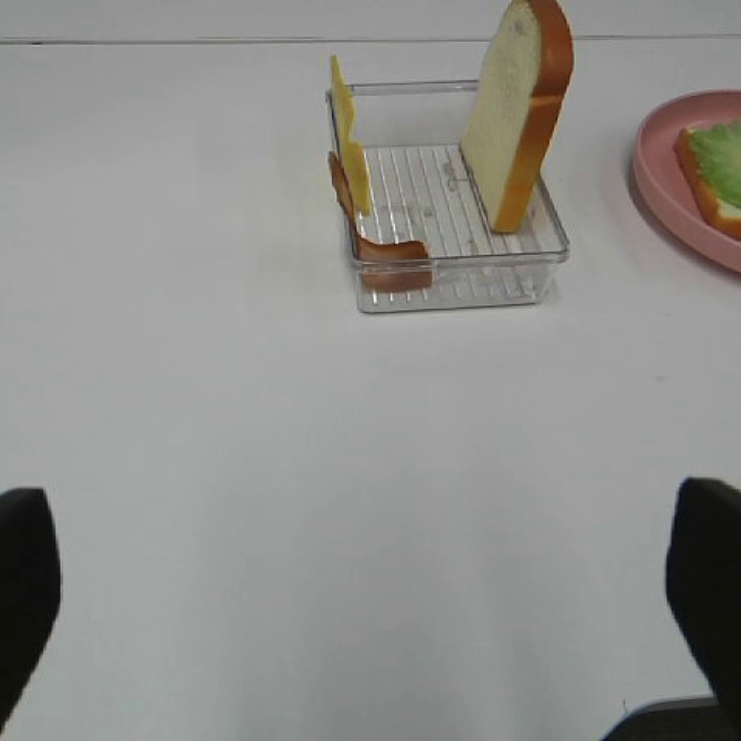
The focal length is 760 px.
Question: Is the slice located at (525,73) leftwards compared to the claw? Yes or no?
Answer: No

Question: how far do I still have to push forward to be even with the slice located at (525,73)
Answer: 39.2 cm

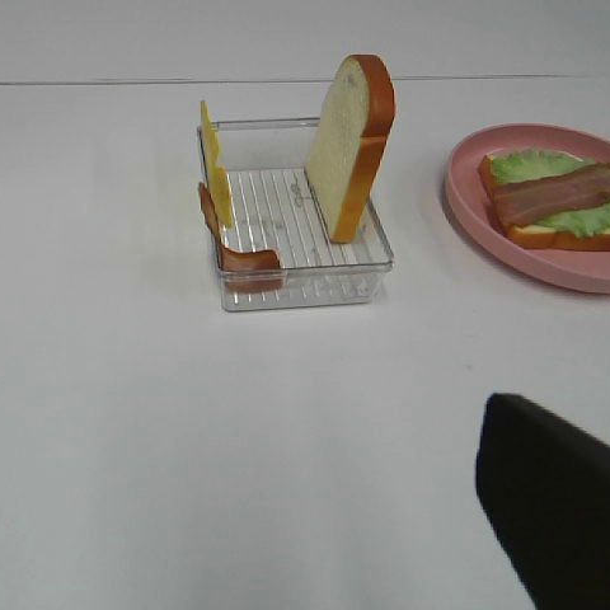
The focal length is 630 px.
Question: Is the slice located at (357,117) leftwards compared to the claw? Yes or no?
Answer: No

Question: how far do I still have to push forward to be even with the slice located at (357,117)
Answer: 38.7 cm

